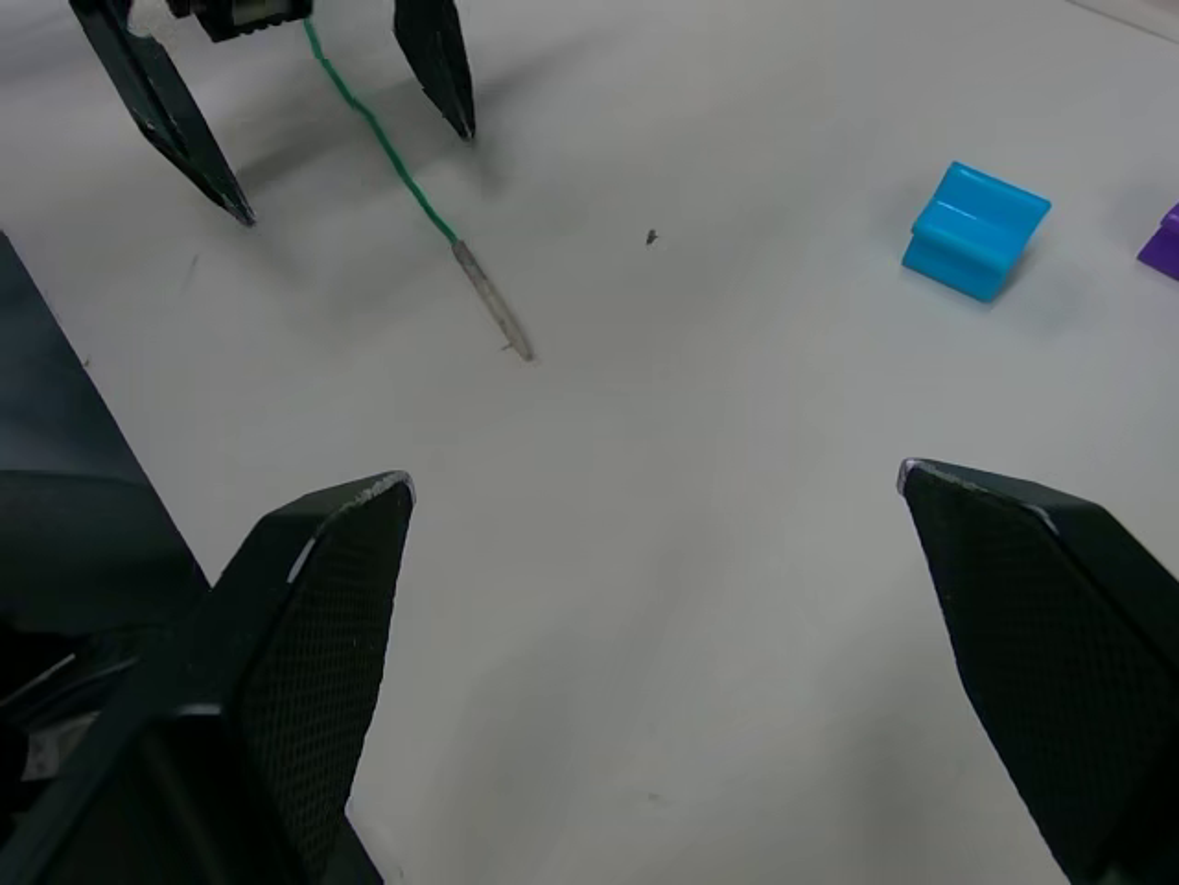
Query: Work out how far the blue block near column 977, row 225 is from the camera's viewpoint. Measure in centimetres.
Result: ~21.6 centimetres
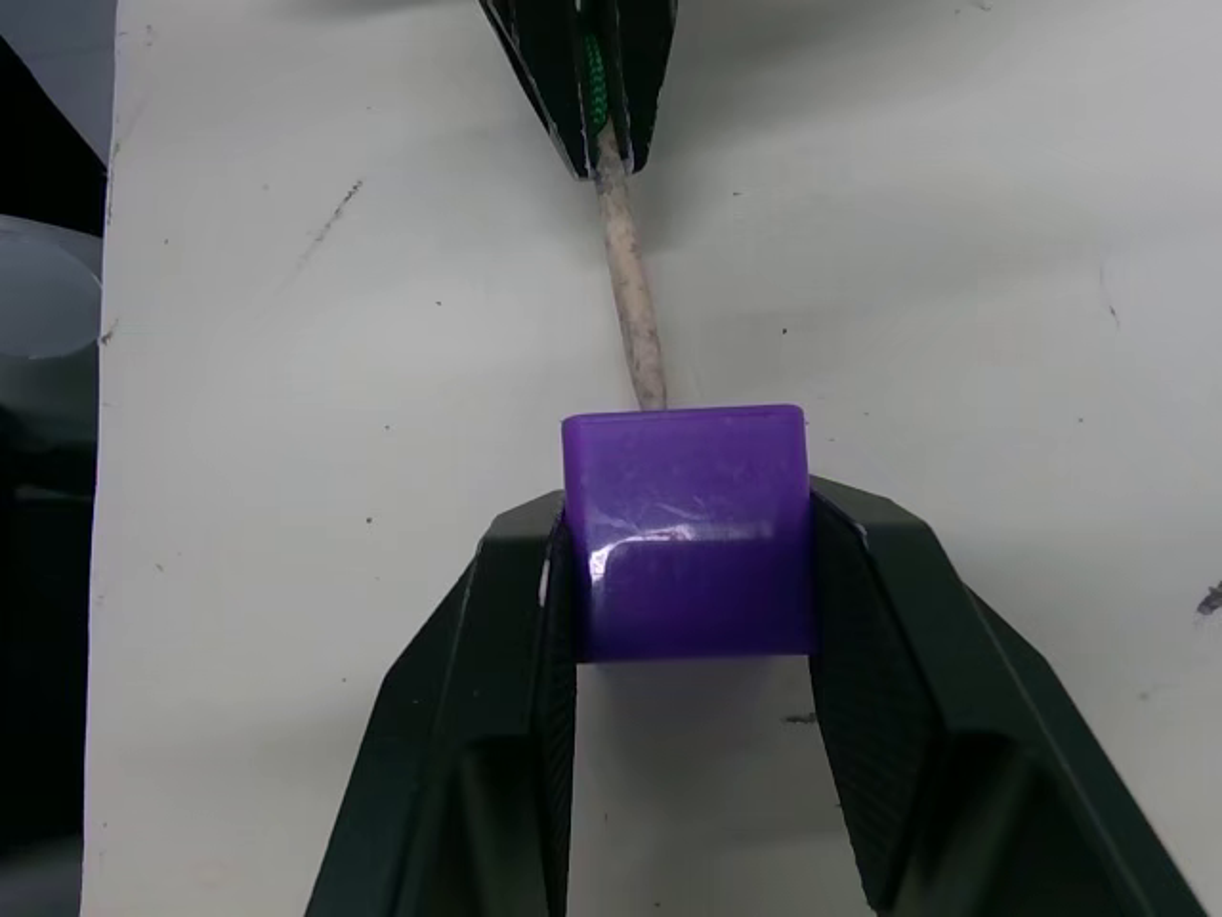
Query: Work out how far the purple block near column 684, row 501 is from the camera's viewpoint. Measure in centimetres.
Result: ~8.4 centimetres
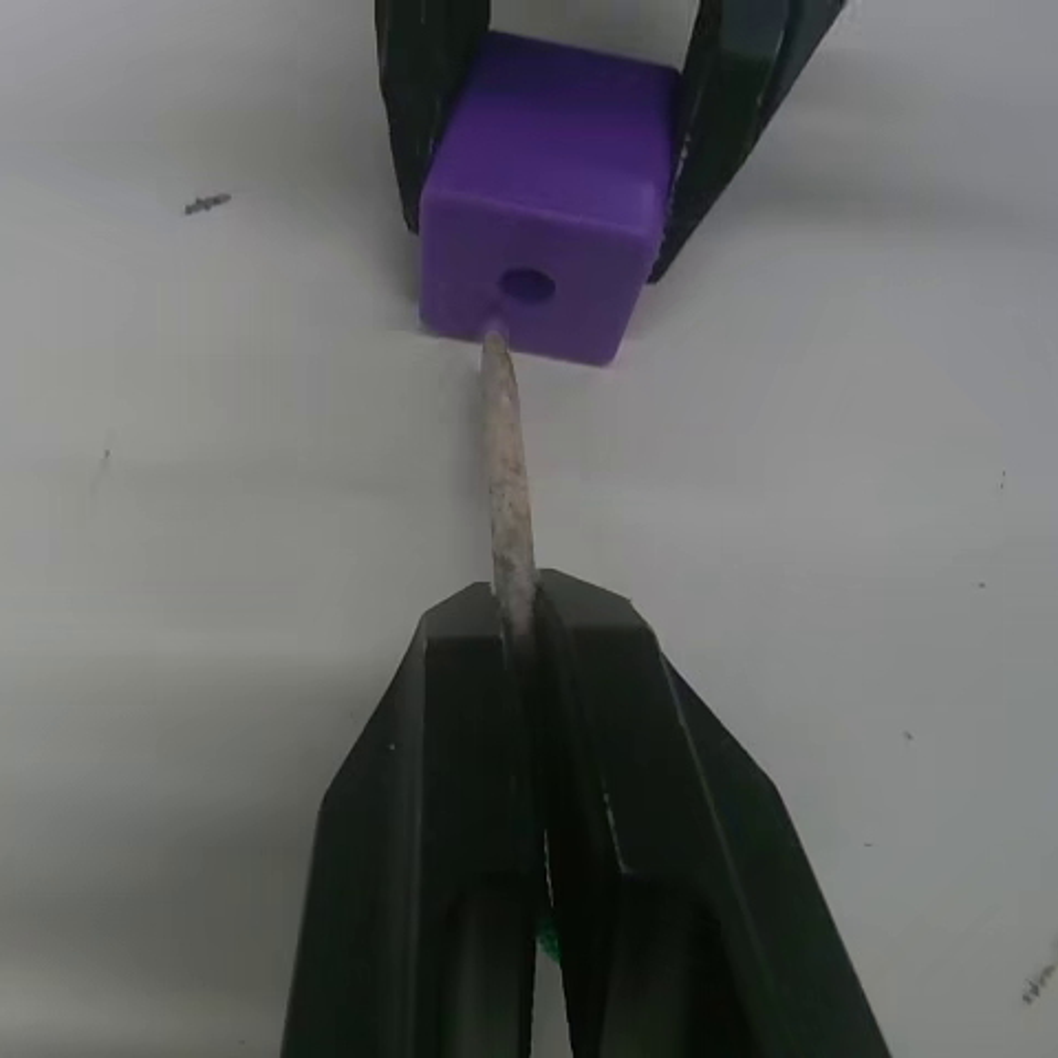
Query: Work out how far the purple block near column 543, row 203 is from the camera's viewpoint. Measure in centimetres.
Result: ~10.2 centimetres
